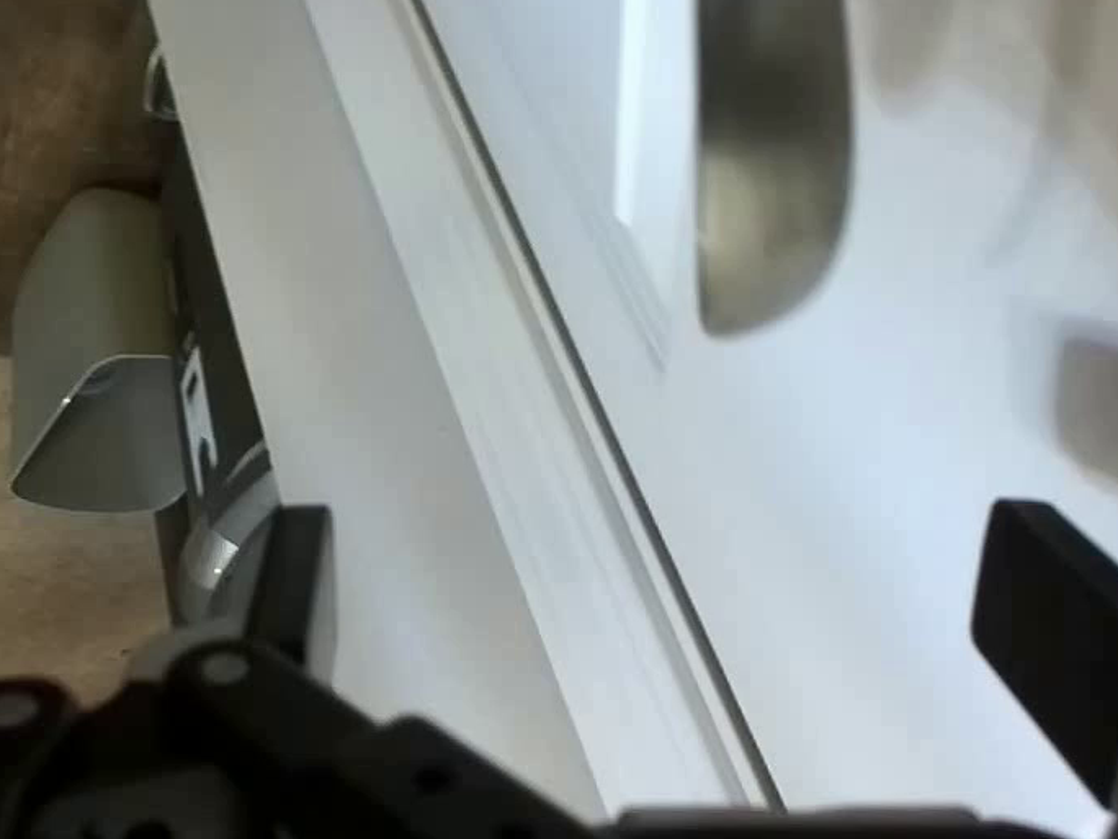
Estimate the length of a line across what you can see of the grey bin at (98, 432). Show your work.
Real size ~ 35.2 cm
Edge pixels: (97, 190), (97, 511)
Size in the image = 511 - 190 = 321 px
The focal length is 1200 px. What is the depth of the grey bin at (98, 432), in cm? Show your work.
Depth = focal length * real size / size in the image = 1200 * 35.2 / 321 = 131.6 cm
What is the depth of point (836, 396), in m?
0.387
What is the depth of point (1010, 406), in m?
0.330
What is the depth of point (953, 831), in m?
0.096
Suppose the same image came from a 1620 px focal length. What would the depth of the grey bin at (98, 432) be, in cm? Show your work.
Depth = focal length * real size / size in the image = 1620 * 35.2 / 321 = 177.6 cm
